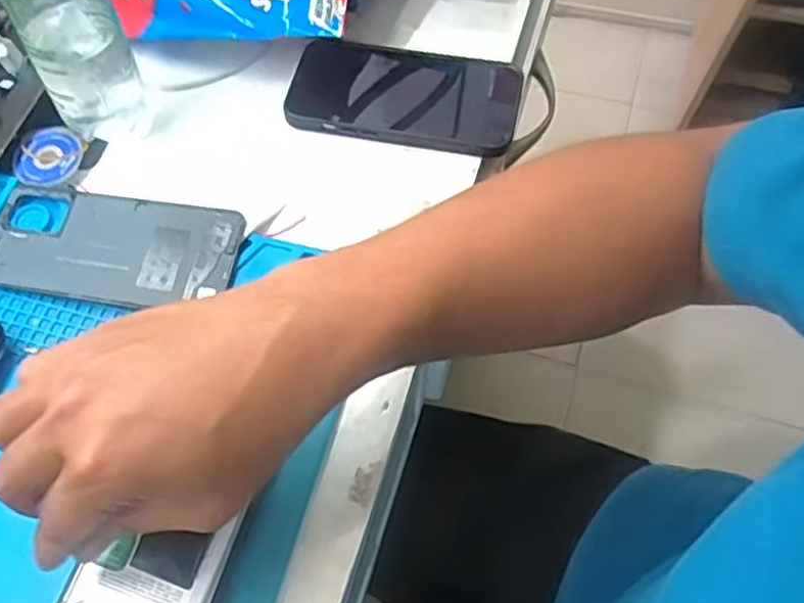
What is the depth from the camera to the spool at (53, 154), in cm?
46.2
